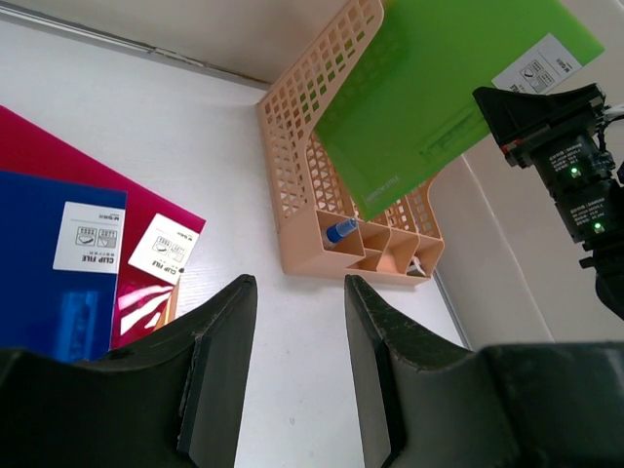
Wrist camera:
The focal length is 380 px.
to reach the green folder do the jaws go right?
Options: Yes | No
Yes

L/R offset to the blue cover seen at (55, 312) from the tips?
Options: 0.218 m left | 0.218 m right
0.218 m left

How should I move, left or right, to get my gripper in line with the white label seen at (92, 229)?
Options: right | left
left

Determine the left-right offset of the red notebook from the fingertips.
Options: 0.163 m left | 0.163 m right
0.163 m left

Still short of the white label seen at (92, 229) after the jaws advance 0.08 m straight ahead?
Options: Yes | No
Yes

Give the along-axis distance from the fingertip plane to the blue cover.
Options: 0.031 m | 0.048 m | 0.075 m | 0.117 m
0.075 m

